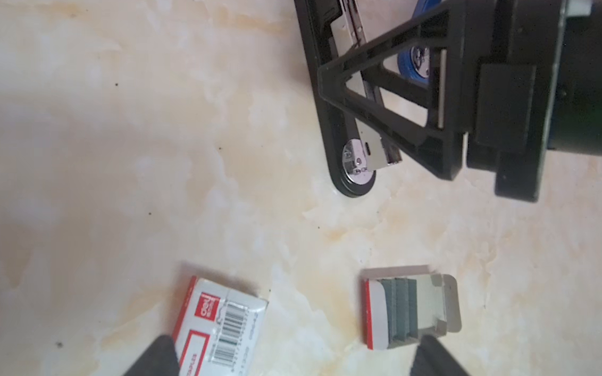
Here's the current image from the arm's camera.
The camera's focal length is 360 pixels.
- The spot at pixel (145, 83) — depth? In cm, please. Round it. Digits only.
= 17
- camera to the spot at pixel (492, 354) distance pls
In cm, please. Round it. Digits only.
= 31
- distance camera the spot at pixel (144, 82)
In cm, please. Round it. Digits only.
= 17
